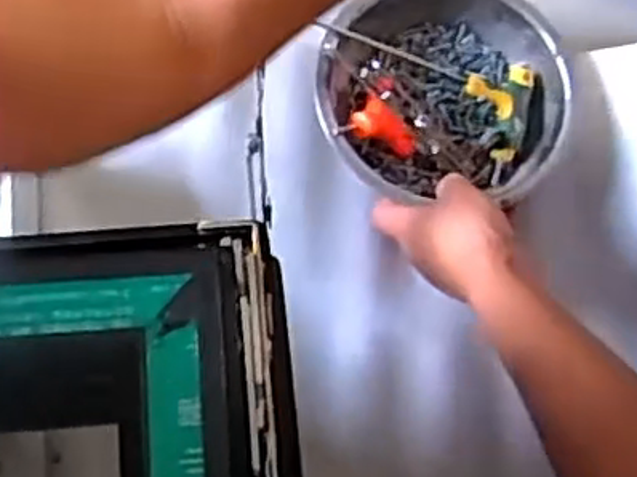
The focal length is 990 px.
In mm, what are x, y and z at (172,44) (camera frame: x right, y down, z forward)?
(-45, -60, 301)

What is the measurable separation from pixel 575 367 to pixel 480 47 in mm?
321

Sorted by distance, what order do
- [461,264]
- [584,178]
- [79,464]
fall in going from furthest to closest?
1. [584,178]
2. [79,464]
3. [461,264]

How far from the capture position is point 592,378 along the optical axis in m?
0.491

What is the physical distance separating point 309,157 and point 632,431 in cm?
31.3

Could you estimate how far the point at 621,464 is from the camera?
450mm

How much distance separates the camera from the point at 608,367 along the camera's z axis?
1.630 feet

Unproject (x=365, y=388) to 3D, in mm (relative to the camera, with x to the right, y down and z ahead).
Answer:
(32, 103, 691)

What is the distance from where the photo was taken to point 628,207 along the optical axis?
0.726 meters

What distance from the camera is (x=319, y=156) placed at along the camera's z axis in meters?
0.699

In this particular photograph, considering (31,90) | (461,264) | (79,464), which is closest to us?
(31,90)

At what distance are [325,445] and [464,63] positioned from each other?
11.75 inches

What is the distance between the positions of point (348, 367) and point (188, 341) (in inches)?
12.40

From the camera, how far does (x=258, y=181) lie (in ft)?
1.958

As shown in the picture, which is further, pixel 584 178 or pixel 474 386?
pixel 584 178

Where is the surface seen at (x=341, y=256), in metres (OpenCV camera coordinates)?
(0.016, 0.013, 0.704)

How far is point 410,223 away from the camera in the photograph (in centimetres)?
65.7

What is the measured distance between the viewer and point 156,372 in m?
0.387

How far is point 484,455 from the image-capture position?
679mm

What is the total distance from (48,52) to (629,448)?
12.38 inches

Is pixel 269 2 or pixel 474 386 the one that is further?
pixel 474 386

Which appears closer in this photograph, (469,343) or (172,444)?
(172,444)

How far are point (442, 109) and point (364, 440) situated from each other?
0.248 meters
